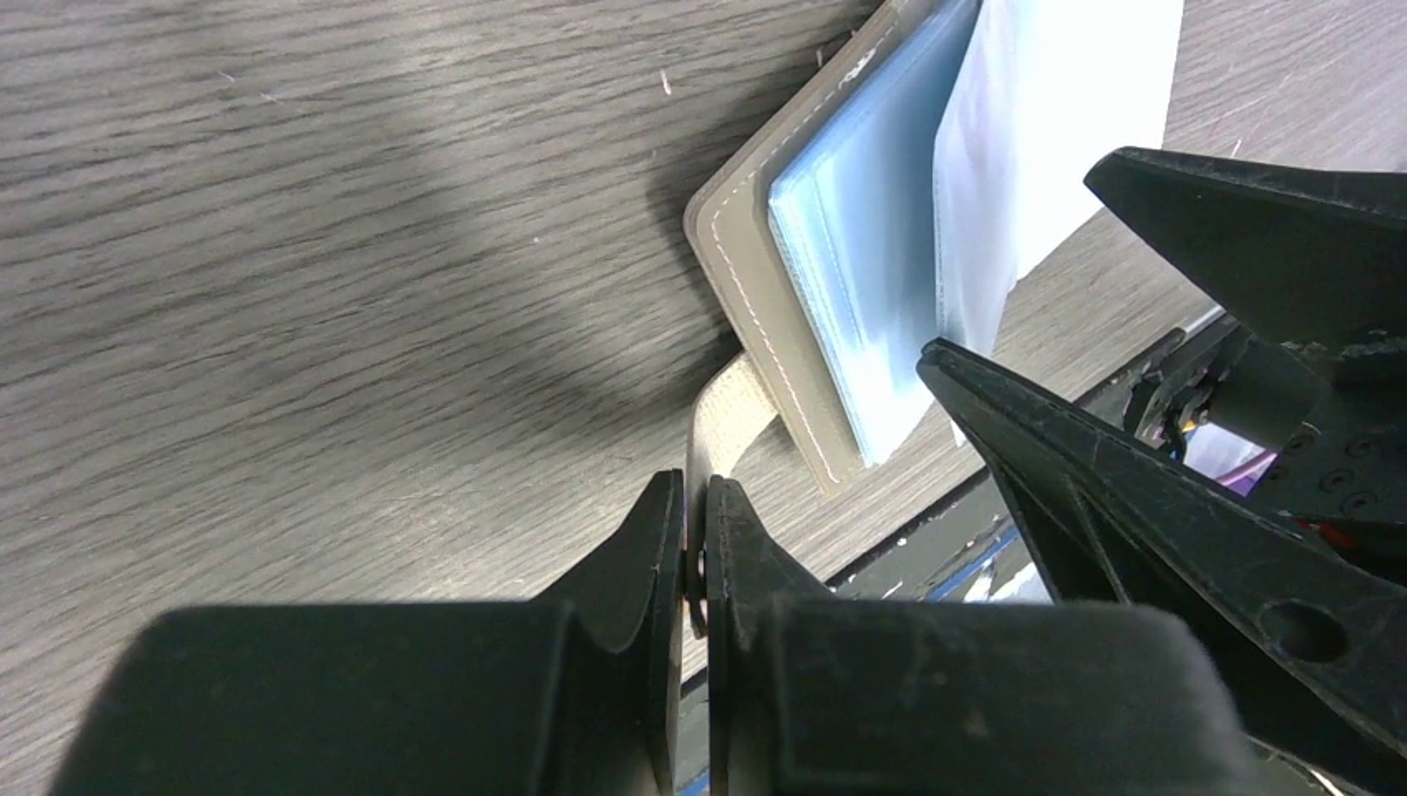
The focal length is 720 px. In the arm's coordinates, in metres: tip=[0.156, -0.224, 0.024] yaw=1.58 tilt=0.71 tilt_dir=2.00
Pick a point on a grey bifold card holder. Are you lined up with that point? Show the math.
Grey bifold card holder: at (725, 216)
Where the gripper would land if it went straight down: (649, 454)
Gap right in the picture ≈ 0.011 m
Gap up in the picture ≈ 0.055 m
Picture right, in the arm's axes = (cos(yaw), sin(yaw)) = (cos(1.58), sin(1.58)) = (-0.009, 1.000)
Picture up, in the arm's axes = (-sin(yaw), cos(yaw)) = (-1.000, -0.009)
Move = gap right × picture right + gap up × picture up = 0.011 × (-0.009, 1.000) + 0.055 × (-1.000, -0.009) = (-0.055, 0.011) m
New position = tip + move = (0.156, -0.224) + (-0.055, 0.011) = (0.101, -0.213) m
Length of the move = √((-0.055)² + 0.011²) = 0.056 m
Lined up (within 0.02 m)? 0.056 ≥ 0.02, so no
